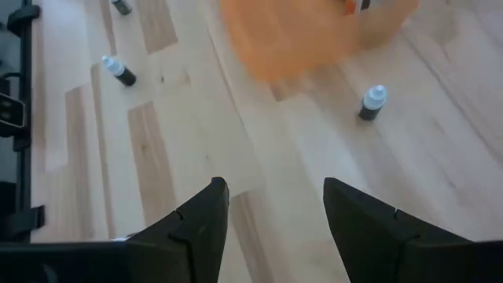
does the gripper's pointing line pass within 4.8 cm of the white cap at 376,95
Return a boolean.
false
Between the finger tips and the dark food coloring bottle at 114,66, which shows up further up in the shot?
In the shot, the dark food coloring bottle at 114,66 appears further up.
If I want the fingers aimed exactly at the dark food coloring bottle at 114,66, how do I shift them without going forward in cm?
17.5 cm to the left and 3.5 cm up to line up with the dark food coloring bottle at 114,66.
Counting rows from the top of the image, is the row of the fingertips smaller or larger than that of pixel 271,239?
The row number is smaller for the fingertips.
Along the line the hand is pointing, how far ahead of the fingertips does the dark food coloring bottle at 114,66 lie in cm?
Still 21.8 cm.
